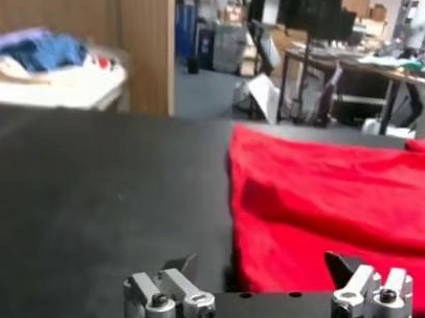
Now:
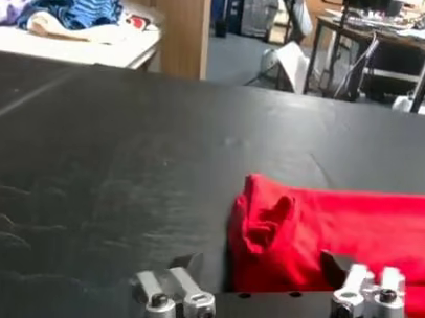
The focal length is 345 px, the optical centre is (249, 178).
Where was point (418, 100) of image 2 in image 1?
[385, 122]
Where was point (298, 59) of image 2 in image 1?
[269, 90]
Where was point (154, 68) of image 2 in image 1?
[124, 107]
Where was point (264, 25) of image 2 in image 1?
[234, 60]
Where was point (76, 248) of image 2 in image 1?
[24, 289]
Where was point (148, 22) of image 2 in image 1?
[113, 62]
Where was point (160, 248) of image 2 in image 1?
[112, 282]
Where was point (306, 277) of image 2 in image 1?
hidden
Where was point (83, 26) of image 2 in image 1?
[46, 70]
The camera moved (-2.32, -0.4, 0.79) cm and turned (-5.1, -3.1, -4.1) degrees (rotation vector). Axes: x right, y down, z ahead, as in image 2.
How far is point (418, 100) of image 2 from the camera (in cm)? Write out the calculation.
Match in image 1: (385, 122)
Lens distortion: small
Corrected for the turn = (385, 122) rotated by (5.1, 3.1, 4.1) degrees = (415, 99)
Shift in x = 415 - 418 = -3 px, too small to triangulate
Estimated depth ≈ 229.9 cm
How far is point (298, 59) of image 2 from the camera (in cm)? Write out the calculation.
Match in image 1: (269, 90)
Lens distortion: small
Corrected for the turn = (269, 90) rotated by (5.1, 3.1, 4.1) degrees = (296, 58)
Shift in x = 296 - 298 = -2 px, too small to triangulate
Estimated depth ≈ 332.4 cm
